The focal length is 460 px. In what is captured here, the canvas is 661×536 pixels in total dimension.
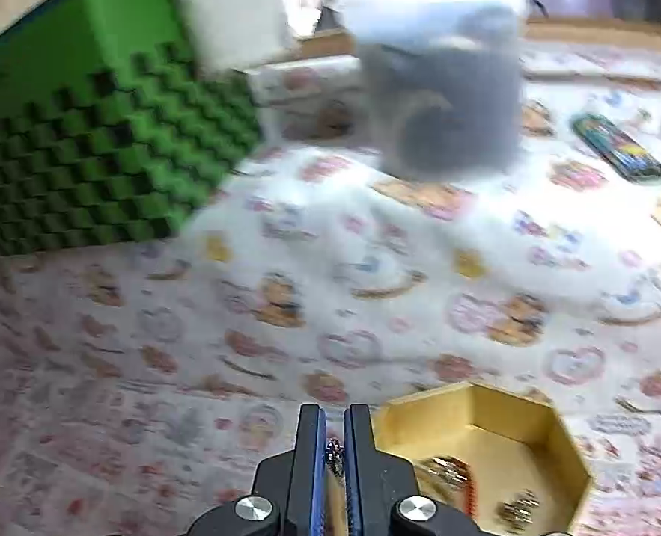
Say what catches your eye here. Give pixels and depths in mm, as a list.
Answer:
- yellow hexagonal box (566, 454): 194 mm

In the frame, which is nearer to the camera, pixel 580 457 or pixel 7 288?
pixel 580 457

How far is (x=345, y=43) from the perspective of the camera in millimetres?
306

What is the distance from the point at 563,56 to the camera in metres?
0.24

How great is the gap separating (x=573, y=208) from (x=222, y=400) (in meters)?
0.26

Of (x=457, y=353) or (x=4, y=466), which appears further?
(x=4, y=466)

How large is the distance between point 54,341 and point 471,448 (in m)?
0.35

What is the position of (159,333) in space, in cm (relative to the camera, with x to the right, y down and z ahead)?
(-12.0, 4.5, 30.5)

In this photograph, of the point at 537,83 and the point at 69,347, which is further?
the point at 69,347

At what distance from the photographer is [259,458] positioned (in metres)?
0.27

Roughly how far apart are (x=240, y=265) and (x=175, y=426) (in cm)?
13.7

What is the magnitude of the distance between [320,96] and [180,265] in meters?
0.14

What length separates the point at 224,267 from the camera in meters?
0.25

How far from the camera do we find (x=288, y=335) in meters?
0.27

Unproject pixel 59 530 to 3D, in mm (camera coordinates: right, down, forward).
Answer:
(-179, 168, 226)

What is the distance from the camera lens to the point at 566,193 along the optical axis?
0.609ft

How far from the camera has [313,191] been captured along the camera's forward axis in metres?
0.23

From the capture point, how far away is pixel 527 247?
0.633 ft
